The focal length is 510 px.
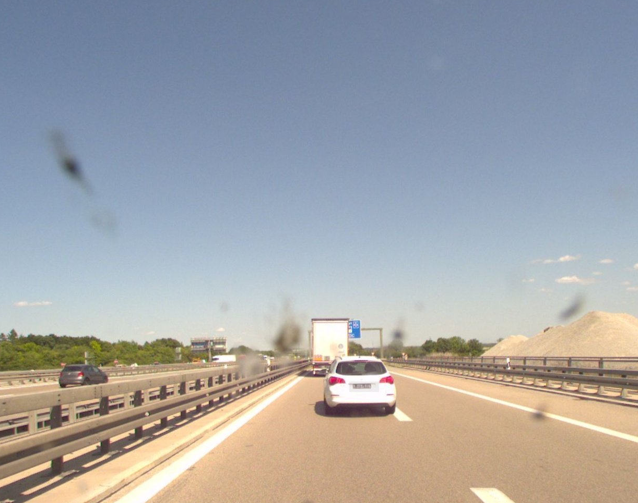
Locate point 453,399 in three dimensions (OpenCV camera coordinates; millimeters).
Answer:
(4423, 4763, 16031)

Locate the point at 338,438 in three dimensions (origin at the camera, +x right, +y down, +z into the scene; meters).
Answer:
(0.35, 3.31, 8.68)

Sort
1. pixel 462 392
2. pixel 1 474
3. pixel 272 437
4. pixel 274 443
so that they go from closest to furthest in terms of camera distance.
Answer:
1. pixel 1 474
2. pixel 274 443
3. pixel 272 437
4. pixel 462 392

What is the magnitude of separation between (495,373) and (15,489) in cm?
2532

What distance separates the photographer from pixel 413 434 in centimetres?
909

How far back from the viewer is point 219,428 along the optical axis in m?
9.96

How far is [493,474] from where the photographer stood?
19.2 feet

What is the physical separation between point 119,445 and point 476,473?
5.56 metres

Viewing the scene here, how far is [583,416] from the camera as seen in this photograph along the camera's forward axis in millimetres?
11287

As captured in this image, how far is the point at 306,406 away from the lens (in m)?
14.3

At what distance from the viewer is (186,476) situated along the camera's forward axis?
231 inches

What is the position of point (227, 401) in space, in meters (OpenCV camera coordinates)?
(-2.83, 4.58, 15.12)

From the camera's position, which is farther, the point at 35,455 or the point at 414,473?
the point at 414,473

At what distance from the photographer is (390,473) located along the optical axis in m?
6.06

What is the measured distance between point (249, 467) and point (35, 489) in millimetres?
2572

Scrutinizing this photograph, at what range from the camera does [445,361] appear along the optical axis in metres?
38.5

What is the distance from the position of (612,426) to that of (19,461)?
1024 centimetres

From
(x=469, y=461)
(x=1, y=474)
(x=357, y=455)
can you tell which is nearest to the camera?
(x=1, y=474)

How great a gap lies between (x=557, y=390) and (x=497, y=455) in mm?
12657

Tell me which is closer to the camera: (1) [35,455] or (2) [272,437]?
(1) [35,455]

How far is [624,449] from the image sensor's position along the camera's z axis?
7.40m

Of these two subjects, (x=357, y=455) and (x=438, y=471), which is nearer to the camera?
(x=438, y=471)

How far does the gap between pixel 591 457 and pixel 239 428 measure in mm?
6402
